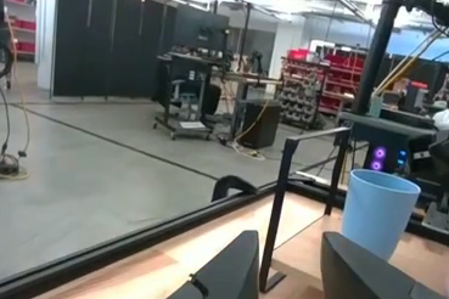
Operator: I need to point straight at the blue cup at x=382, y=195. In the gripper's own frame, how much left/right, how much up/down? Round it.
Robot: Right by 5 in, then down by 4 in.
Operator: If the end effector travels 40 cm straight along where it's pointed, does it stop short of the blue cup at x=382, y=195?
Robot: Nope.
